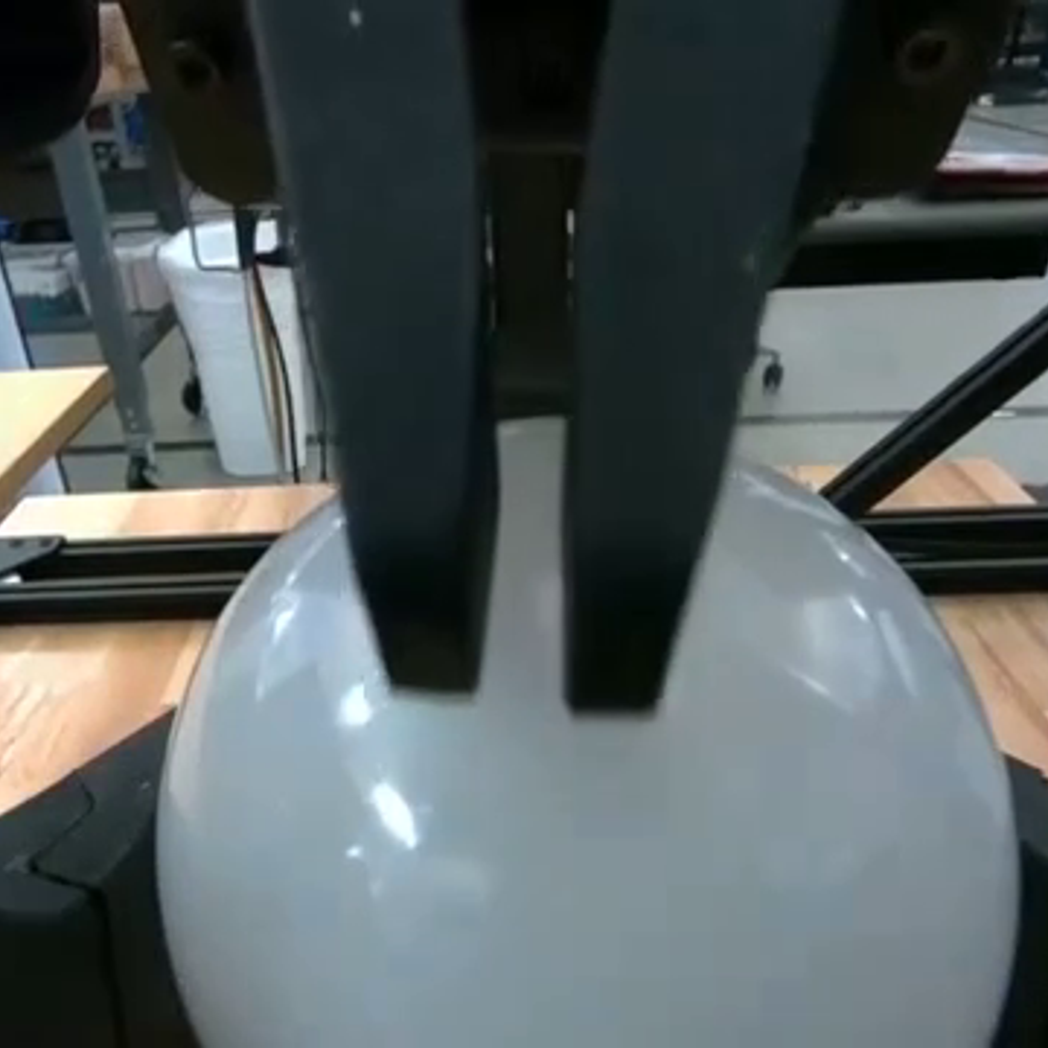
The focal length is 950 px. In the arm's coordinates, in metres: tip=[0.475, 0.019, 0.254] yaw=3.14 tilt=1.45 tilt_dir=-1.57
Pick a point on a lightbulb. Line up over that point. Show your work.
Lightbulb: pixel (580, 787)
Going straight down, the gripper lands: below the image
Offset right in the image ≈ 0.000 m
Offset up in the image ≈ -0.041 m, after correcting for the viewing angle (in raw pixels, the point is above the landing spot)
Image right, in the arm's axes = (cos(yaw), sin(yaw)) = (cos(3.14), sin(3.14)) = (-1.000, 0.002)
Image up, in the arm's axes = (-sin(yaw), cos(yaw)) = (-0.002, -1.000)
Move = offset right × image right + offset up × image up = 0.000 × (-1.000, 0.002) + (-0.041) × (-0.002, -1.000) = (0.000, 0.041) m
Target = tip + move = (0.475, 0.019) + (0.000, 0.041) = (0.475, 0.060) m
Length of the move = √(0.000² + 0.041²) = 0.041 m
Lined up to begin with (within 0.02 m)? 0.041 ≥ 0.02, so no
